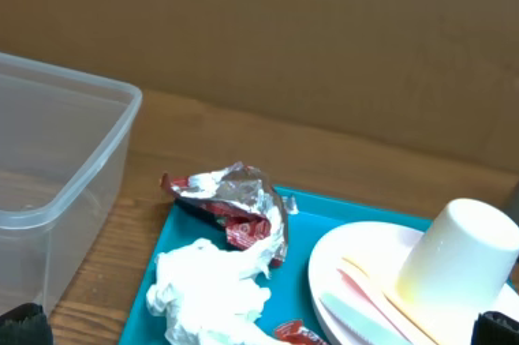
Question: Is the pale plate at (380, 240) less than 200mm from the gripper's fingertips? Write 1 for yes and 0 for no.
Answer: 0

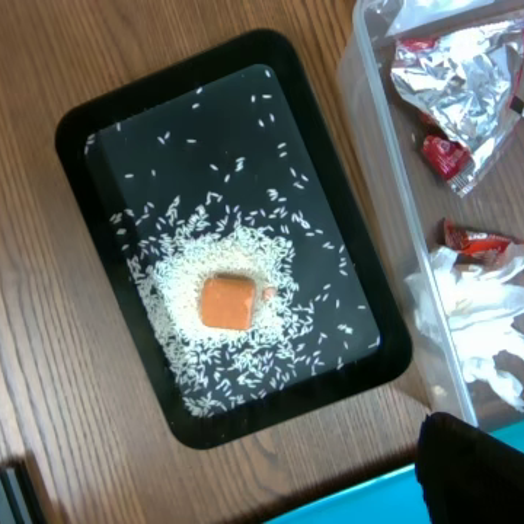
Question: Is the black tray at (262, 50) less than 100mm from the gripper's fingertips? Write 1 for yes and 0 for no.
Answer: 0

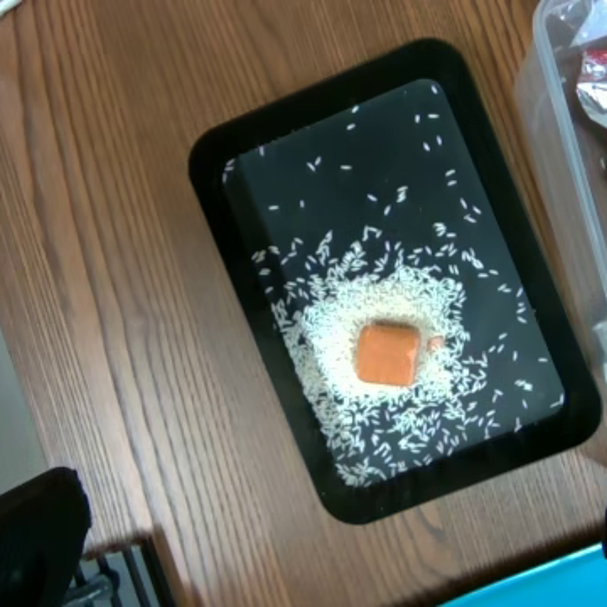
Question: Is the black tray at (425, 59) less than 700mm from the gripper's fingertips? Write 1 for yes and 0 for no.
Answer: 1

